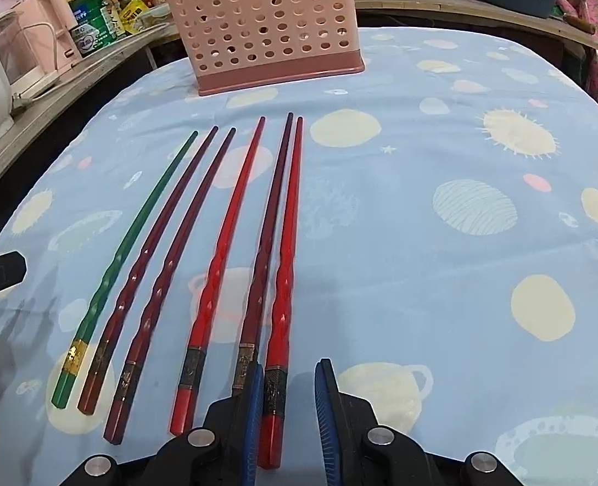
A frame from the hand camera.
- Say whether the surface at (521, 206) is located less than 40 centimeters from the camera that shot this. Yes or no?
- Yes.
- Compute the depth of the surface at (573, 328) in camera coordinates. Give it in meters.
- Roughly 0.114 meters.
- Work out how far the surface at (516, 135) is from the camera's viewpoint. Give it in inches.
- Roughly 8.4 inches.
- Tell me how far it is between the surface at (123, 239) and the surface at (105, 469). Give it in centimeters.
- Roughly 17.5 centimeters.
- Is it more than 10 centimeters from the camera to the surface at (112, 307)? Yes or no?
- Yes.
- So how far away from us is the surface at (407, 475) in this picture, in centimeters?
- Roughly 5.7 centimeters.
